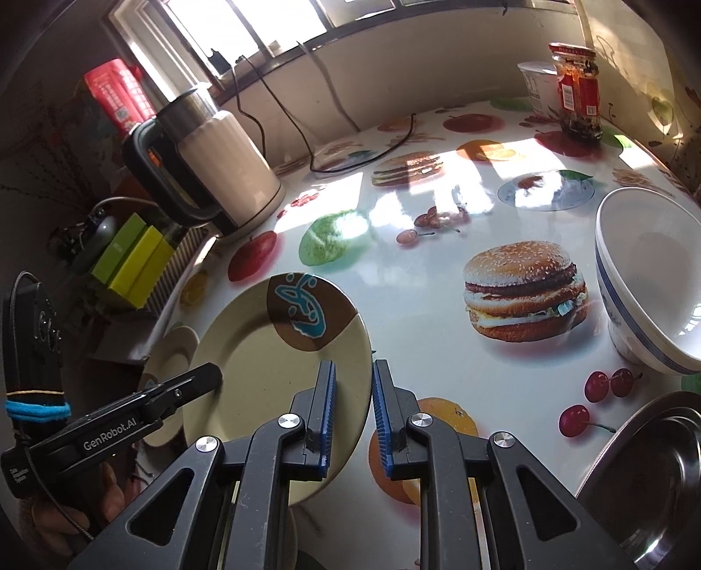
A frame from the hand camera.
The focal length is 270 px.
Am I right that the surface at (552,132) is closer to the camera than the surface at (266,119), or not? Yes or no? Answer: yes
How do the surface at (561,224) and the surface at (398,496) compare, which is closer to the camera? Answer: the surface at (398,496)
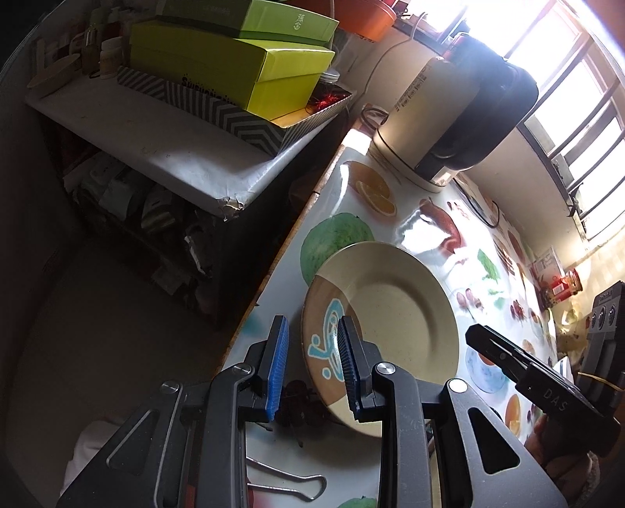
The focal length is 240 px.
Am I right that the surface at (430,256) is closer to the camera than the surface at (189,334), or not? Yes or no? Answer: yes
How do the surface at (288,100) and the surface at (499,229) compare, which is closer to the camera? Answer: the surface at (288,100)
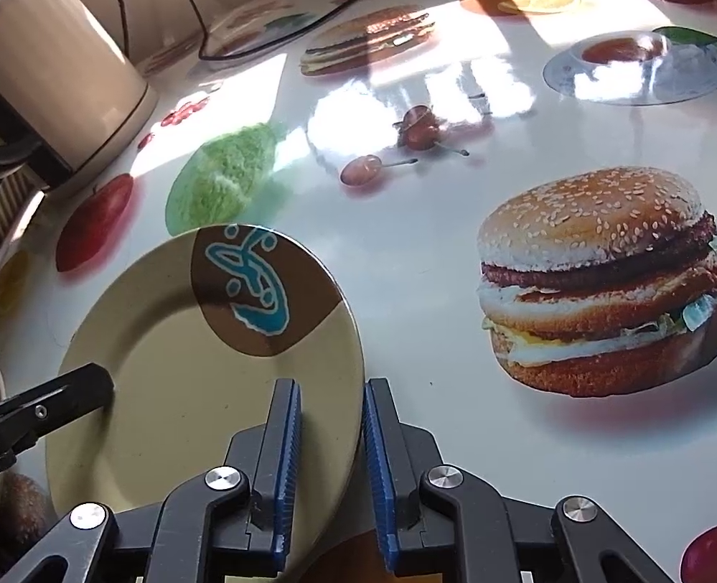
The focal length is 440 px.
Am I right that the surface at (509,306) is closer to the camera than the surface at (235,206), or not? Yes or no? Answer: yes
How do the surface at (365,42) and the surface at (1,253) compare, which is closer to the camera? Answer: the surface at (365,42)
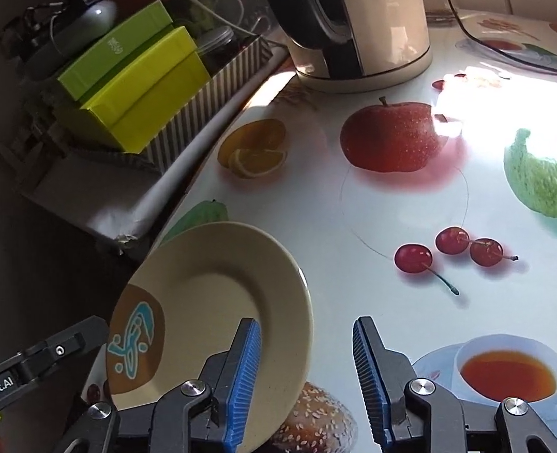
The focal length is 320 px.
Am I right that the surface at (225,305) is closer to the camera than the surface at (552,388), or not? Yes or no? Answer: no
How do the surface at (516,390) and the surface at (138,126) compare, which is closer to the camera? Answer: the surface at (516,390)
